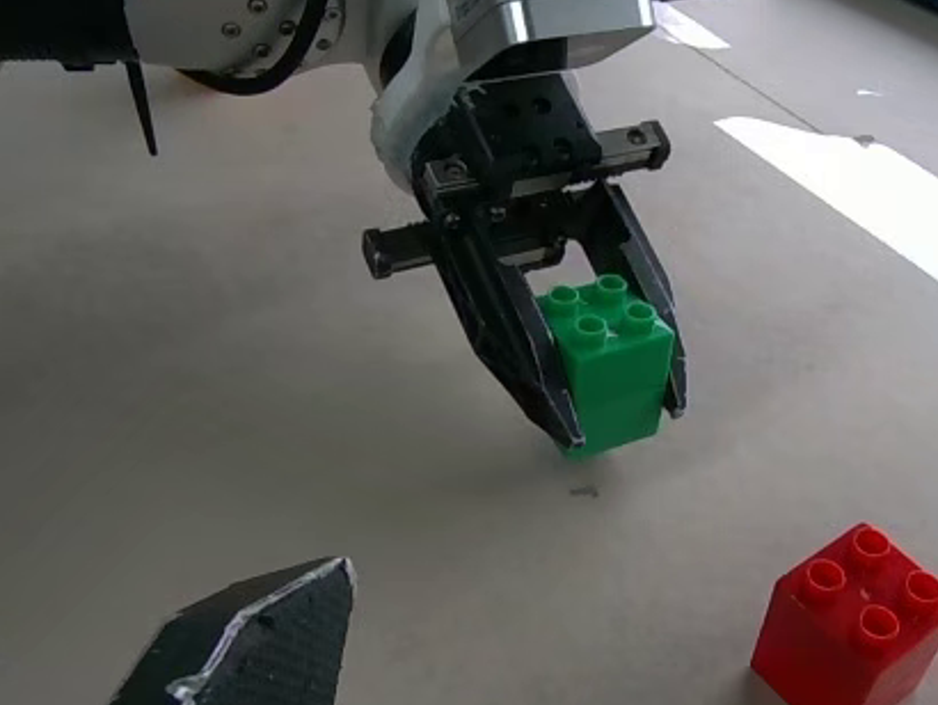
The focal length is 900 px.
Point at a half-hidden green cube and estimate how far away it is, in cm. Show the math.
Position in the image: (616, 344)
Endpoints: (600, 278), (628, 443)
Size in pixels = √((628 − 600)² + (443 − 278)²) = 167 px
Physical size ≈ 4.5 cm
Depth = focal length × physical size ÷ size in pixels = 900 × 4.5 ÷ 167 = 24.3 cm
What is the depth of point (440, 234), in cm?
24.3
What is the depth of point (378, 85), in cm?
28.2
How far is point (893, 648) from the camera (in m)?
0.19
